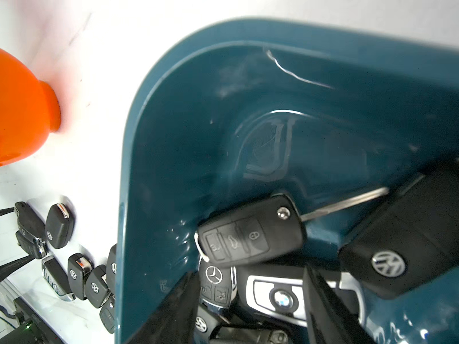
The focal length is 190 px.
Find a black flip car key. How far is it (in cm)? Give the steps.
Location: (60, 220)
Edges: (45, 223), (72, 228)
Size in the image = √((72 - 45)² + (228 - 223)²) = 27 px
Real size ≈ 3.7 cm
Depth = focal length · real size / size in the image = 190 · 3.7 / 27 = 26.0 cm
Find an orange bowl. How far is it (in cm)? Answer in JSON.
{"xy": [20, 108], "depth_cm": 16.9}
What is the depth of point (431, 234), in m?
0.079
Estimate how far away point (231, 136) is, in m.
0.121
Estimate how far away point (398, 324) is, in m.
0.107
